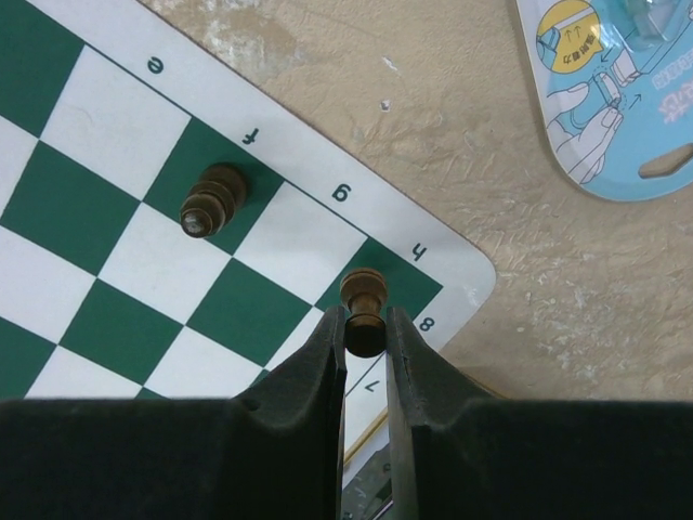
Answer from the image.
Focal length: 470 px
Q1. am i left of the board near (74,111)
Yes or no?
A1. no

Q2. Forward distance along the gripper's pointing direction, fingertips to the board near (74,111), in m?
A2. Approx. 0.055 metres.

